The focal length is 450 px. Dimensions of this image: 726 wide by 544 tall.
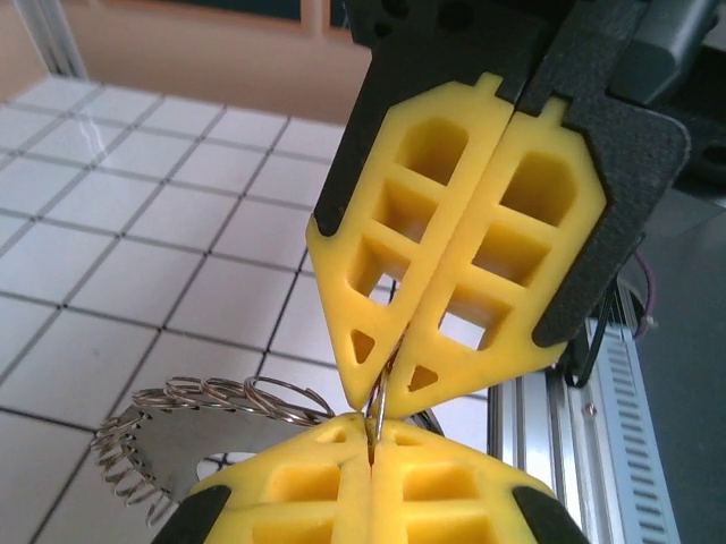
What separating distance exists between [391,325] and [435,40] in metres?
0.050

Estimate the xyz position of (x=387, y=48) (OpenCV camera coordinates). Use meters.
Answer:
(0.005, -0.040, 0.078)

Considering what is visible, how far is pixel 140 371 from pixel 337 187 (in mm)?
362

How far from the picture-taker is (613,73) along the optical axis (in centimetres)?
6.8

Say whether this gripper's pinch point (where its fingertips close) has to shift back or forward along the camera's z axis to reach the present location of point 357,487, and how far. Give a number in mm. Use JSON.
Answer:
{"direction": "back", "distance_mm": 30}

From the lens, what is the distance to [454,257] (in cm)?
7.9

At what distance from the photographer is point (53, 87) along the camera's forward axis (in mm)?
678

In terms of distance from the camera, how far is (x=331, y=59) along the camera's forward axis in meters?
0.660

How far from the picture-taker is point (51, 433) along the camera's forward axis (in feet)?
1.113

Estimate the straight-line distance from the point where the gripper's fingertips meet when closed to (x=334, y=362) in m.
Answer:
0.309

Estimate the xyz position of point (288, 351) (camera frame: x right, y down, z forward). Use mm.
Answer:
(-65, 69, 403)

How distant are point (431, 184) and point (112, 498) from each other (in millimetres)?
347

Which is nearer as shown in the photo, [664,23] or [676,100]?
[664,23]

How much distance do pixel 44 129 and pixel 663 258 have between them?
807 mm

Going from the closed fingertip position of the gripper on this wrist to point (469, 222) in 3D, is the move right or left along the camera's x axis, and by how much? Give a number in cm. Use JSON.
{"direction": "right", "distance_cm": 1.7}

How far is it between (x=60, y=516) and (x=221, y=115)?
1.758 feet

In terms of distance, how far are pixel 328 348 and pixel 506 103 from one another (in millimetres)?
351

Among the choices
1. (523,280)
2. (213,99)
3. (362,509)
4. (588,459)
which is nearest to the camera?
(362,509)

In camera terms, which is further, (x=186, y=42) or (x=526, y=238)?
(x=186, y=42)

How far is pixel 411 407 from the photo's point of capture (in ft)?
0.276

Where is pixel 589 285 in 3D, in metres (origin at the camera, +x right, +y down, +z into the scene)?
(0.037, 0.002, 0.073)

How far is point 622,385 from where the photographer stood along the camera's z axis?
40.3 cm

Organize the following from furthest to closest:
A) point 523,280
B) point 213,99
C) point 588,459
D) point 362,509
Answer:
1. point 213,99
2. point 588,459
3. point 523,280
4. point 362,509

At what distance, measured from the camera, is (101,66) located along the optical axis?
74.2cm

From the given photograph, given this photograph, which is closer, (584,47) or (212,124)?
(584,47)

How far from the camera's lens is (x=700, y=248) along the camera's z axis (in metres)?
0.535

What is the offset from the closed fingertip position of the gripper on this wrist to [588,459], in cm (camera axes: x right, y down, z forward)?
(18.0, 11.4, 26.2)
